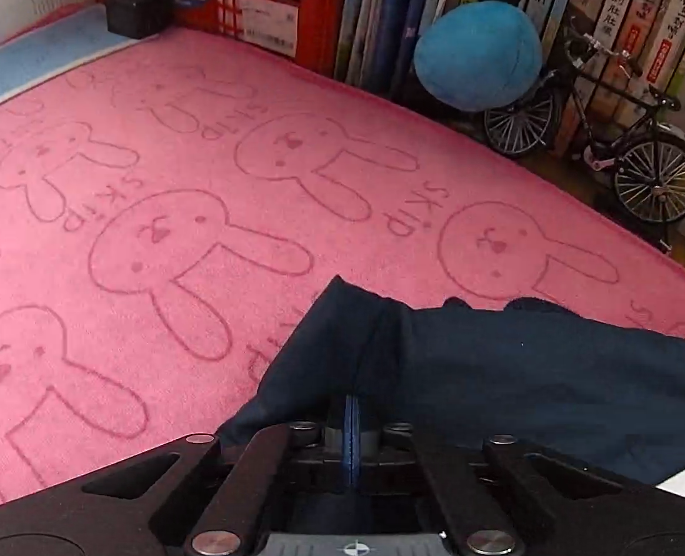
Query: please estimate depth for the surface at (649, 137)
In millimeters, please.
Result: Roughly 240 millimeters.
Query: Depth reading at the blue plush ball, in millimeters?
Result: Roughly 231 millimeters.
